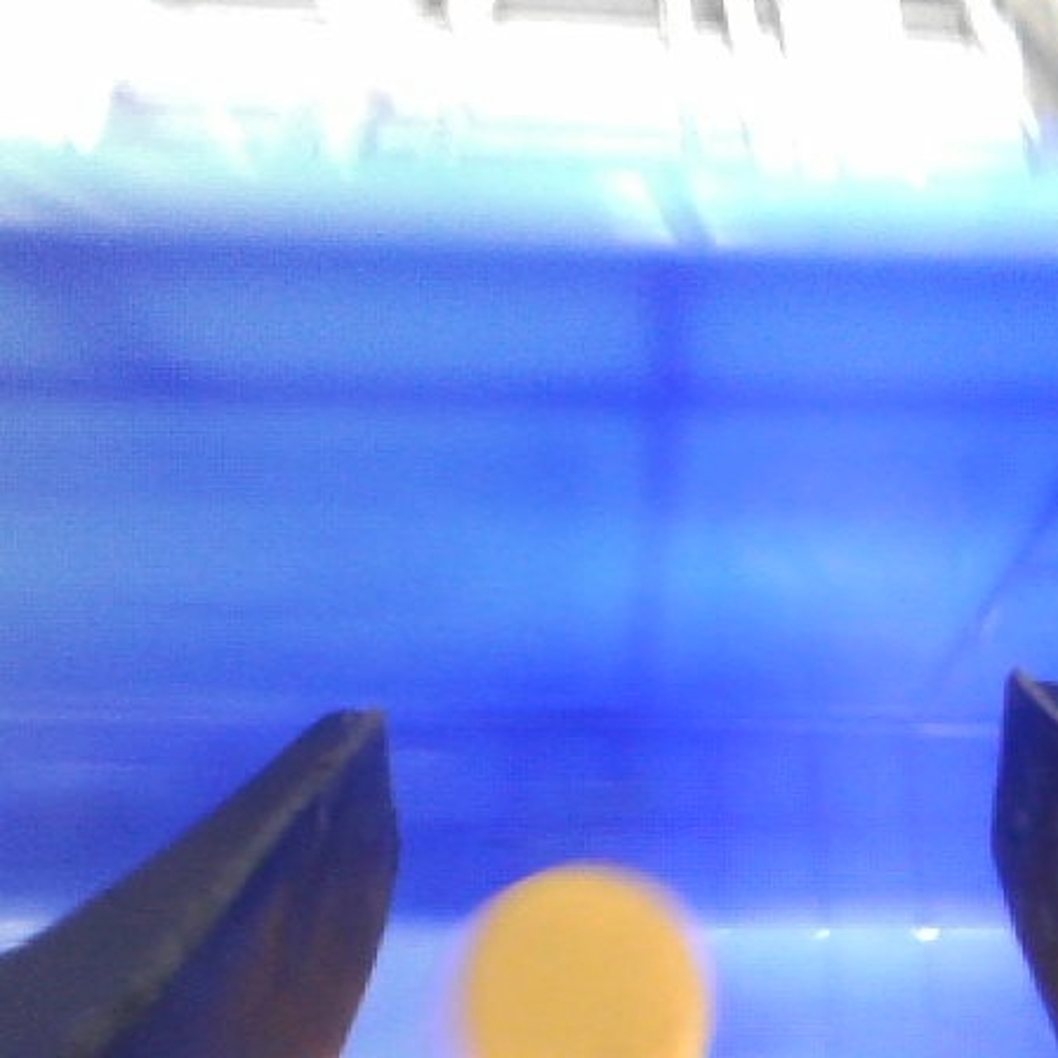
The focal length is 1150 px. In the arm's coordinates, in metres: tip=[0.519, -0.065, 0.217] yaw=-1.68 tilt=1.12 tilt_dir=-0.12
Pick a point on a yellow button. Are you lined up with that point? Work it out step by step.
Yellow button: at (580, 969)
Where the gripper would land if lowered vertically: (688, 1027)
Gap right in the picture ≈ -0.016 m
Gap up in the picture ≈ 0.008 m
Picture right, in the arm's axes = (cos(yaw), sin(yaw)) = (cos(-1.68), sin(-1.68)) = (-0.109, -0.994)
Picture up, in the arm's axes = (-sin(yaw), cos(yaw)) = (0.994, -0.109)
Move = gap right × picture right + gap up × picture up = -0.016 × (-0.109, -0.994) + 0.008 × (0.994, -0.109) = (0.010, 0.015) m
Goal = tip + move = (0.519, -0.065) + (0.010, 0.015) = (0.529, -0.050) m
Length of the move = √(0.010² + 0.015²) = 0.018 m
Lined up (within 0.02 m)? 0.018 < 0.02, so yes
